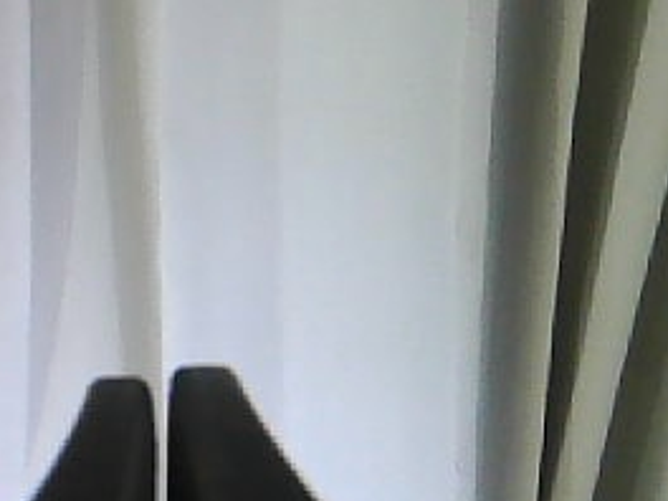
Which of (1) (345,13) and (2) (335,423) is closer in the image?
(1) (345,13)

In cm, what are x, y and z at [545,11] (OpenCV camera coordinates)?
(15.1, -17.3, 92.3)

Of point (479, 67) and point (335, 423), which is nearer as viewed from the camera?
point (479, 67)

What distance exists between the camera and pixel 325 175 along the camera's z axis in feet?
2.82

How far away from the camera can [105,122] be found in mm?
817

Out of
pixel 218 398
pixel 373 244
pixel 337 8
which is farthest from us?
pixel 373 244

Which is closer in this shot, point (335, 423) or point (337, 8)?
point (337, 8)

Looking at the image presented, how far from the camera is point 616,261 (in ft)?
3.37

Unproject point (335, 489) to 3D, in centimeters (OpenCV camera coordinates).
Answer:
(-0.1, 17.4, 94.7)

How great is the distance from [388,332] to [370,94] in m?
0.17

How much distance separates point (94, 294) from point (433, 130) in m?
0.26

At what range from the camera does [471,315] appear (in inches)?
35.70

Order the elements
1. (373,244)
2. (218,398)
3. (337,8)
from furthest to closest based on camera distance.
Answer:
(373,244) > (337,8) > (218,398)

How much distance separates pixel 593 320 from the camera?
104.6 cm

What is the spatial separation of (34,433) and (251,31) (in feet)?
1.11

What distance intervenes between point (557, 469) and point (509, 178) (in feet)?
0.92

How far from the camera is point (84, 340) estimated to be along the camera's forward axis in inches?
34.82

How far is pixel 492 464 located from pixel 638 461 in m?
0.15

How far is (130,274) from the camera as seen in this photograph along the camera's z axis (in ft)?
2.75

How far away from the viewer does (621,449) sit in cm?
117.6

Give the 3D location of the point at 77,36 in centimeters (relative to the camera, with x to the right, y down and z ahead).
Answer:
(-17.1, -14.3, 81.8)

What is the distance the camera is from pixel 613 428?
1170mm

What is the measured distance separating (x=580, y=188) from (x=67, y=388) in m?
0.43
